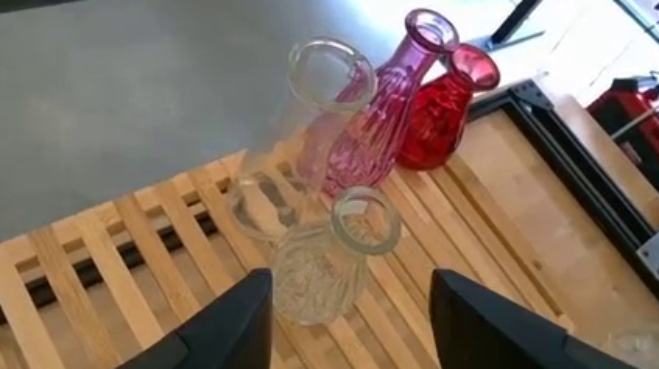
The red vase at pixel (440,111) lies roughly 31.2 cm from the fingertips.
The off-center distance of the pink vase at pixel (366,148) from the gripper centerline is 3.4 cm right.
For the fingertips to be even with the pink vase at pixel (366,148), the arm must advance 25.7 cm.
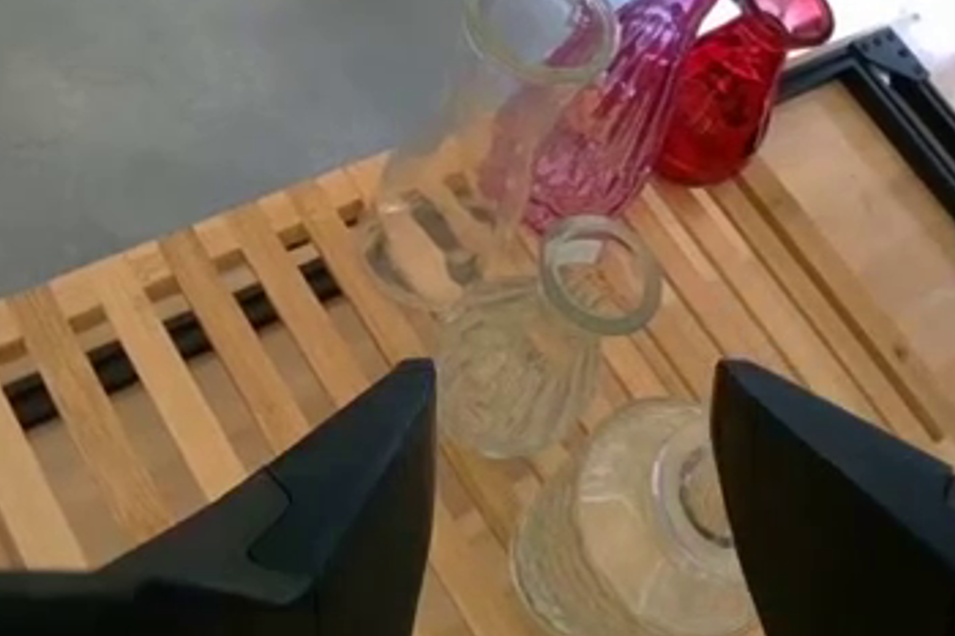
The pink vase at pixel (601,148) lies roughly 26.1 cm from the fingertips.
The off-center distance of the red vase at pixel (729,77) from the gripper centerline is 9.5 cm right.
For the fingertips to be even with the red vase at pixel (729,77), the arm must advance 29.6 cm.
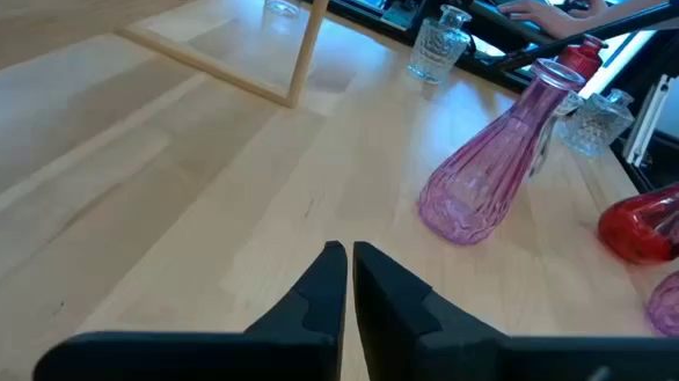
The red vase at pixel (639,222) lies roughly 39.9 cm from the fingertips.
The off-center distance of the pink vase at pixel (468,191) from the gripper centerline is 11.4 cm right.
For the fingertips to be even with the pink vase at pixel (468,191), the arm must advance 18.4 cm.
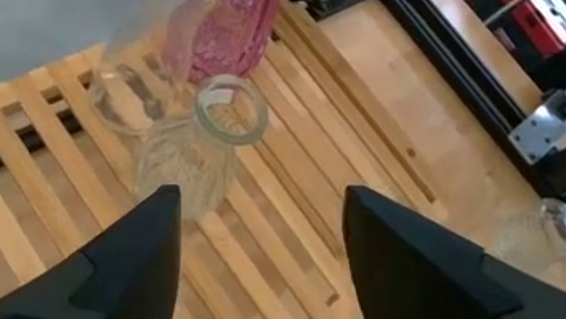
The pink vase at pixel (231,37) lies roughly 25.6 cm from the fingertips.
